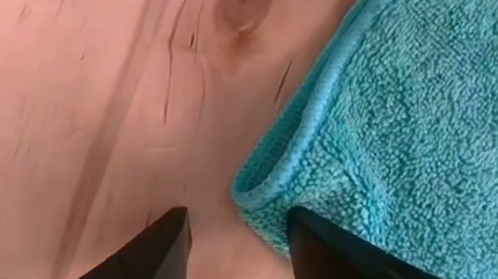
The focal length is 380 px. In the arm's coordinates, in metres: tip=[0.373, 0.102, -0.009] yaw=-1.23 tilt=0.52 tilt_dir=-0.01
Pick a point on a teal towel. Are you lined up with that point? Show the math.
Teal towel: at (414, 145)
Where the gripper would land: (239, 222)
Offset right in the image ≈ 0.059 m
Offset up in the image ≈ 0.025 m
Image right, in the arm's axes = (cos(yaw), sin(yaw)) = (cos(-1.23), sin(-1.23)) = (0.334, -0.942)
Image up, in the arm's axes = (-sin(yaw), cos(yaw)) = (0.942, 0.334)
Move = offset right * image right + offset up * image up = 0.059 * (0.334, -0.942) + 0.025 * (0.942, 0.334) = (0.043, -0.047) m
Goal = tip + move = (0.373, 0.102) + (0.043, -0.047) = (0.416, 0.055) m
Length of the move = sqrt(0.043^2 + (-0.047)^2) = 0.064 m
Lined up (within 0.02 m)? 0.064 >= 0.02, so no
